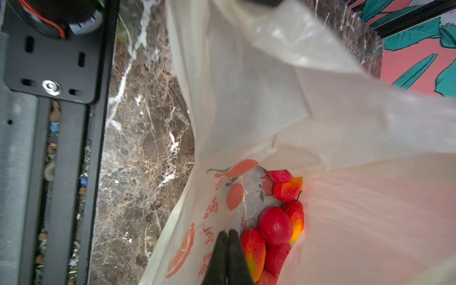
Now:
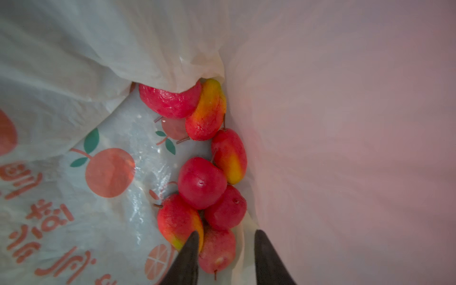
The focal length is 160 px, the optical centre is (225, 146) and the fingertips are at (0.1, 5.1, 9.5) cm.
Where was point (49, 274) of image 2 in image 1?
[205, 232]
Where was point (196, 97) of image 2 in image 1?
[290, 177]
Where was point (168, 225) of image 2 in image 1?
[251, 245]
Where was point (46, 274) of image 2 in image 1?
[204, 231]
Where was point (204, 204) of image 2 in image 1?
[272, 242]
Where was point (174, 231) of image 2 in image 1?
[253, 252]
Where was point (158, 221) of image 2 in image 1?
[243, 237]
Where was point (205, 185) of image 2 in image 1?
[278, 231]
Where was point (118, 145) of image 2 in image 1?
[242, 184]
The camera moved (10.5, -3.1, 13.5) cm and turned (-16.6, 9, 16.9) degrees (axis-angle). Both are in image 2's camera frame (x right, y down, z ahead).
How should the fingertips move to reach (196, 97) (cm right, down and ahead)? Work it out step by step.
In image 1: (290, 177)
Lens distortion: small
Corrected for the turn = (290, 177) rotated by (16.6, -9, -16.9) degrees = (262, 115)
Disparity in x = 262 - 196 = 66 px
Pixels from centre = 262 - 225 = 37 px
Depth = (focal length * move right - pixels from centre * move ahead) / disparity = (160 * 10.5 - 37 * 13.5) / 66 = (1680 - 499.5) / 66 = 1180.5 / 66 = 17.9 cm
Right of the camera: about -3.3 cm
Down from the camera: about -5.1 cm
Offset = (right, down, depth) - fingertips = (-3.3, -5.1, 17.9) - (0.1, 5.1, 9.5) = (-3.4, -10.2, 8.4) cm
Between the fingers? no
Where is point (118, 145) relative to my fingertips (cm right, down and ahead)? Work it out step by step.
In image 1: (242, 184)
Lens distortion: small
Corrected for the turn = (242, 184) rotated by (16.6, -9, -16.9) degrees = (220, 135)
Disparity in x = 220 - 118 = 102 px
Pixels from centre = 220 - 225 = -5 px
Depth = (focal length * move right - pixels from centre * move ahead) / disparity = (160 * 10.5 - (-5) * 13.5) / 102 = (1680 - (-67.5)) / 102 = 1747.5 / 102 = 17.1 cm
Right of the camera = (x - centre x) * depth / focal length = (118 - 225) * 17.1 / 160 = -11.4 cm
Down from the camera = (y - centre y) * depth / focal length = (145 - 146) * 17.1 / 160 = -0.1 cm
Offset = (right, down, depth) - fingertips = (-11.4, -0.1, 17.1) - (0.1, 5.1, 9.5) = (-11.5, -5.2, 7.6) cm
Between the fingers? no
